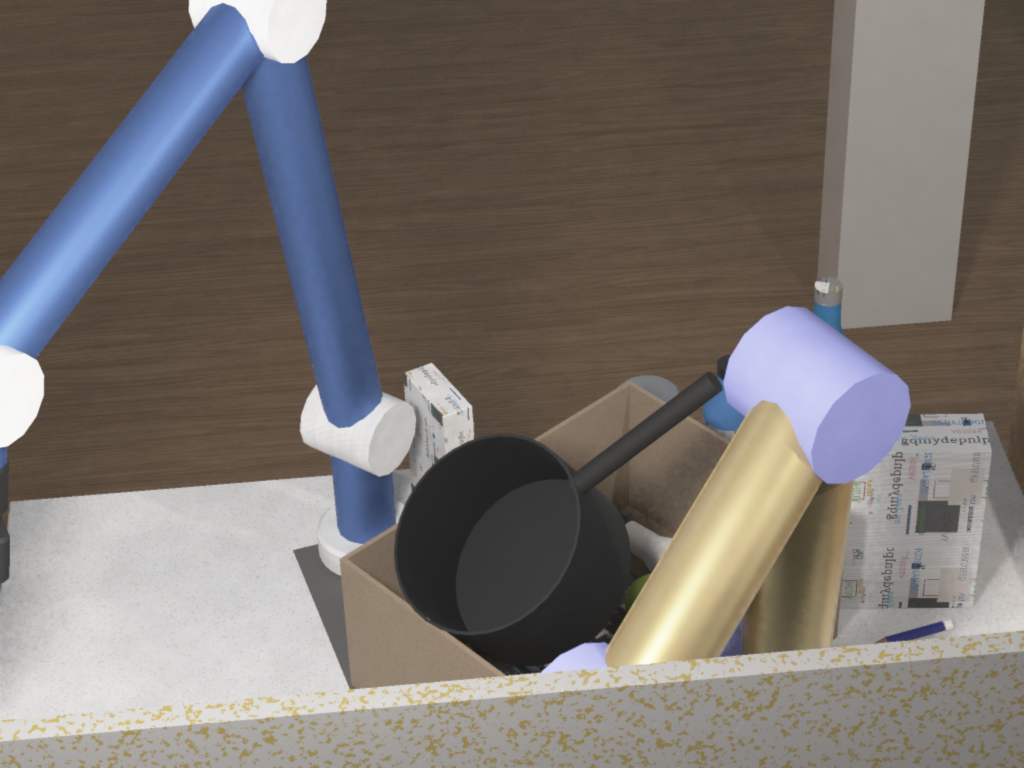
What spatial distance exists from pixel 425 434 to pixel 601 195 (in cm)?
201.6

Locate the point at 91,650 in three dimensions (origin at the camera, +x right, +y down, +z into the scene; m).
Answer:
(-0.435, 0.275, 2.472)

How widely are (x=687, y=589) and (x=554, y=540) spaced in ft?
1.427

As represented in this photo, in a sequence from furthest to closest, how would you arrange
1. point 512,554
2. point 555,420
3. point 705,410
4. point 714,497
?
point 555,420 → point 705,410 → point 512,554 → point 714,497

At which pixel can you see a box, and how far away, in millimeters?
(920, 518), 2413 millimeters

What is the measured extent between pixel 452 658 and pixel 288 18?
0.612 metres

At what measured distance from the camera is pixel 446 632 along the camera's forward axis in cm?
223.2

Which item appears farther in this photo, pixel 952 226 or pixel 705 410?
pixel 952 226

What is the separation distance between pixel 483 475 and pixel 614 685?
2.416 feet

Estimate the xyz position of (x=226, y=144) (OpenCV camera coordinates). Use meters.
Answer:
(-0.558, -0.468, 4.676)

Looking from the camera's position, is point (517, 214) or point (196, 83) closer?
point (196, 83)

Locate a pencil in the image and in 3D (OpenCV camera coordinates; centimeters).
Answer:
[918,632], at (41.6, 25.4, 244.7)

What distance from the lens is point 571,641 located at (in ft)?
7.443

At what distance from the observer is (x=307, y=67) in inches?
84.65

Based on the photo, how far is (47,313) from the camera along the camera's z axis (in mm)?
1962

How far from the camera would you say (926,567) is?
2454mm

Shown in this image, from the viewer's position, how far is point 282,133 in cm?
216.4

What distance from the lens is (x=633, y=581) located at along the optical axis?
8.233 feet

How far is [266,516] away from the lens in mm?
2633
